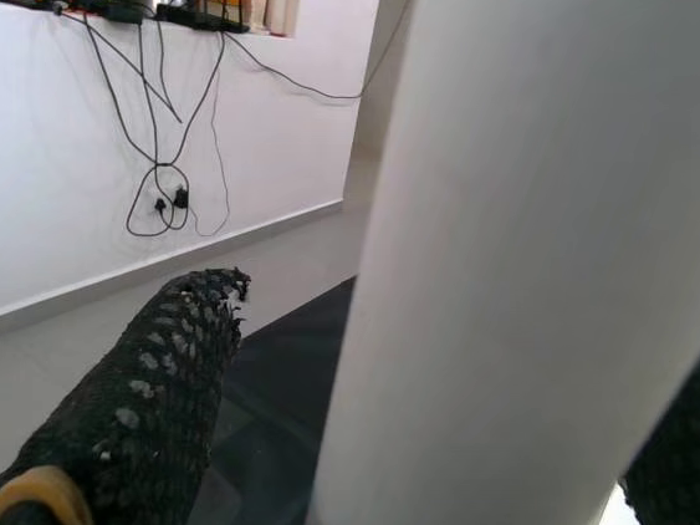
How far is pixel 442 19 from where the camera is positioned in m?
0.055

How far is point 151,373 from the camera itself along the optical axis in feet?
0.217

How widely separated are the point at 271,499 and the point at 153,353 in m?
0.300

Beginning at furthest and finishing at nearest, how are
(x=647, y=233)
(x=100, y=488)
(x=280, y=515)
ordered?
(x=280, y=515) → (x=100, y=488) → (x=647, y=233)

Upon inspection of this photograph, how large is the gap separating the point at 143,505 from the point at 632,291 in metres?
0.057

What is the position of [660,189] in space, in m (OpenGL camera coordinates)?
(0.031, 0.007, -0.049)

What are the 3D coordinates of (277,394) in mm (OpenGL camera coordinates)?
(-58, -108, -412)

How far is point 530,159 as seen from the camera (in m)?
0.043

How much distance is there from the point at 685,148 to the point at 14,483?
77 mm

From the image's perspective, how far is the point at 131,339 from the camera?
0.071 metres

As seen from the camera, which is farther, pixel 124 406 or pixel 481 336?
pixel 124 406

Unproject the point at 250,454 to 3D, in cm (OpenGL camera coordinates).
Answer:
(-7.0, -13.6, -35.8)

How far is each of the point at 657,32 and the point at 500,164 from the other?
0.072ft

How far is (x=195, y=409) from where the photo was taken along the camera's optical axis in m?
0.070

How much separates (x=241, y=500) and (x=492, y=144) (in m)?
0.332

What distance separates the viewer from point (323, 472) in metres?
0.060

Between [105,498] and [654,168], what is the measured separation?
6.8 cm

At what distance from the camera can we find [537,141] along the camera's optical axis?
5.0 cm

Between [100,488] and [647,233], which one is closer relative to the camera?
[647,233]

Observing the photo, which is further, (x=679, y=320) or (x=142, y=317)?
(x=142, y=317)

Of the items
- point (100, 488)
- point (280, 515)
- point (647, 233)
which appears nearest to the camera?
point (647, 233)

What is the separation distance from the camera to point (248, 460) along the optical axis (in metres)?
0.353

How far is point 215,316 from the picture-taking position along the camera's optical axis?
0.081 meters
